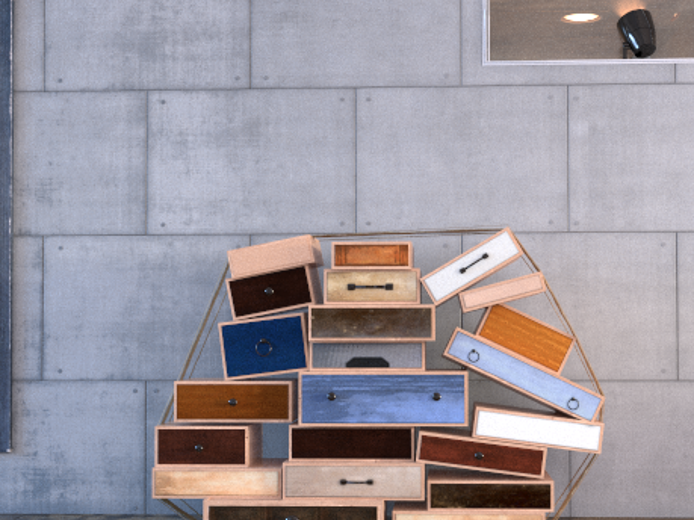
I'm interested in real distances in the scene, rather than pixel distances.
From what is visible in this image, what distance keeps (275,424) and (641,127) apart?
7.27 ft

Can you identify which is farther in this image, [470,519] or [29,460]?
[29,460]

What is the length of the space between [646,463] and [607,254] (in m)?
0.99

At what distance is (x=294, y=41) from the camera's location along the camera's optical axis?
642 cm

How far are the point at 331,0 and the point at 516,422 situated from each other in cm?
225

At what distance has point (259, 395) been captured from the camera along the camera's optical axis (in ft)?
18.6

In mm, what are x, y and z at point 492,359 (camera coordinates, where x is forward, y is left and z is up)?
(5546, -604, -412)

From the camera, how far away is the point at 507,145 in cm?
632

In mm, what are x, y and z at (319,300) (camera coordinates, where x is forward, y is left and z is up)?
(5918, 120, -178)

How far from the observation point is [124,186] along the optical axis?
644 centimetres

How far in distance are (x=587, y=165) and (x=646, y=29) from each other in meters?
0.70

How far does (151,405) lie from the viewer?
6375 millimetres

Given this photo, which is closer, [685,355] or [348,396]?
[348,396]

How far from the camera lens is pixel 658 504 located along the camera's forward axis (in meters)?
6.18

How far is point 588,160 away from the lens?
6.29 m

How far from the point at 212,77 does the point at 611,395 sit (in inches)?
95.2

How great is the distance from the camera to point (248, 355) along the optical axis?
5.67 metres

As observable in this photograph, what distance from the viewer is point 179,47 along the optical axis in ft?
21.2

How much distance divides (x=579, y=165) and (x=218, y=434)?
2116 mm

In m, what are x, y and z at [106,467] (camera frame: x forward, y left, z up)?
(6.38, 1.15, -0.99)
